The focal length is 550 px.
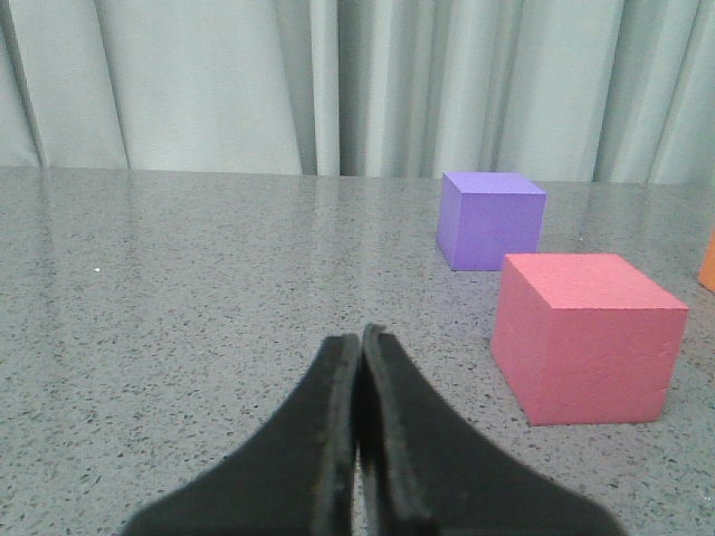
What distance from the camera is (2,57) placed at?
0.575 meters

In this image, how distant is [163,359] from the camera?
283 mm

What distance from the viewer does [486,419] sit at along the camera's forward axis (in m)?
0.248

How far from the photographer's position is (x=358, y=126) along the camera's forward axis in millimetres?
664

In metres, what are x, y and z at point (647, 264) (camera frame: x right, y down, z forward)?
(0.224, 0.016, 0.429)

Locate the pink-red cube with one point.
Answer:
[587, 352]

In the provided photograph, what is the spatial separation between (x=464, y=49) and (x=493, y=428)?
0.483 metres

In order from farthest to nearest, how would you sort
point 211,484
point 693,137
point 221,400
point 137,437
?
1. point 693,137
2. point 221,400
3. point 137,437
4. point 211,484

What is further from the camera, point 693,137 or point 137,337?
point 693,137

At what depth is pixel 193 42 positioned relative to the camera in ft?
1.948

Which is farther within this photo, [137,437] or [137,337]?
[137,337]

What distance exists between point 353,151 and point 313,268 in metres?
0.309

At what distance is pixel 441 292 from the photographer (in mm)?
368

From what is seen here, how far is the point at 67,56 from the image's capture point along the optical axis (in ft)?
1.888

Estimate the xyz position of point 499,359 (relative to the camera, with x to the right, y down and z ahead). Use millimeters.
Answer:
(73, 60, 285)

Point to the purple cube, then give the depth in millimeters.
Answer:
(491, 219), 388 millimeters

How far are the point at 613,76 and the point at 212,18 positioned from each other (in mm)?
458

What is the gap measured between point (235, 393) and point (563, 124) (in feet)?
1.753

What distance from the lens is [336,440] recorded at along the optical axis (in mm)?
76
